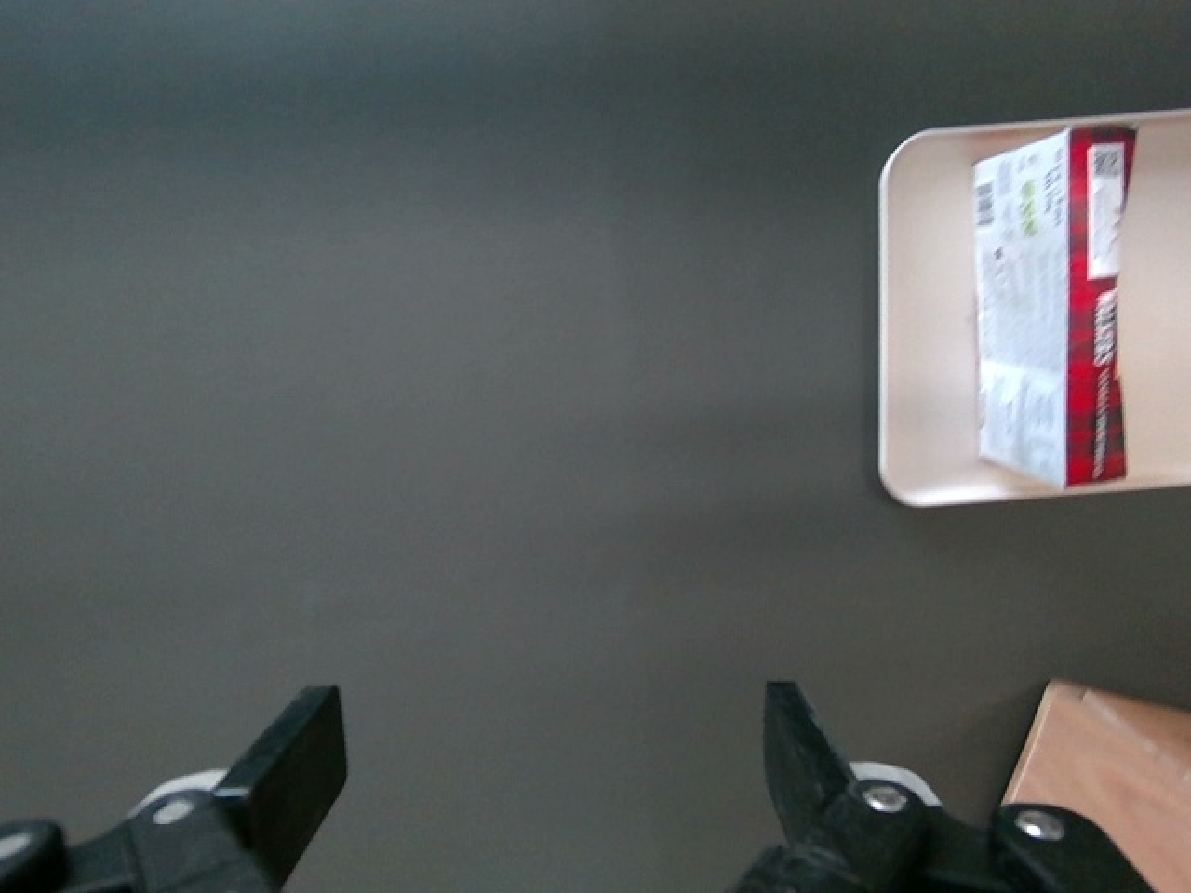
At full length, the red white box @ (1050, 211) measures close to 20.9 cm.
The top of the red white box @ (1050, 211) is 10.2 cm above the table.
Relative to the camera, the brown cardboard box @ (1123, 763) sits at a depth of 49.9 cm.
